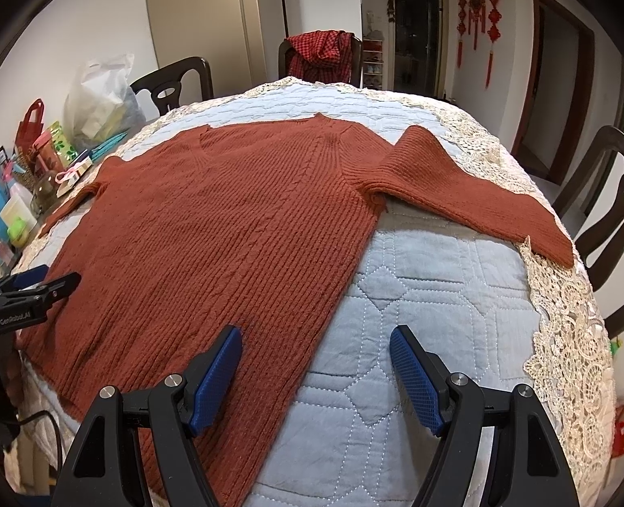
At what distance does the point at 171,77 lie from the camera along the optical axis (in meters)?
0.66

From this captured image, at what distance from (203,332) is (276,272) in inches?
2.09

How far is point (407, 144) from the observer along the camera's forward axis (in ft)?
0.60

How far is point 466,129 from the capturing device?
30.9 cm

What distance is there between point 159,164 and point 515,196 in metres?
0.42

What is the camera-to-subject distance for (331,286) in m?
0.13

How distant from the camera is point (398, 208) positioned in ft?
0.61

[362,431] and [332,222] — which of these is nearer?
[362,431]

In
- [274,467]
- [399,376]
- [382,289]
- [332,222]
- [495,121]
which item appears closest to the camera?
[274,467]

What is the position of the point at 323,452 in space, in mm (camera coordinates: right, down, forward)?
(5, 85, 83)

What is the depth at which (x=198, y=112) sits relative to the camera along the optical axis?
1.539ft

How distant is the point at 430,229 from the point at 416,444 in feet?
0.46

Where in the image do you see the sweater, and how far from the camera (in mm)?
(235,237), 162 mm

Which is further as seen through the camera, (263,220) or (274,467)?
(263,220)

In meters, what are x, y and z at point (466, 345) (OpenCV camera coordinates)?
(0.083, 0.048, 0.109)

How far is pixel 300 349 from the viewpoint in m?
0.11

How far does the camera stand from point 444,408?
0.06m

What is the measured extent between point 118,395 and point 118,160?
0.40 meters

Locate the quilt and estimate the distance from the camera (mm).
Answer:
(429,309), 126 mm
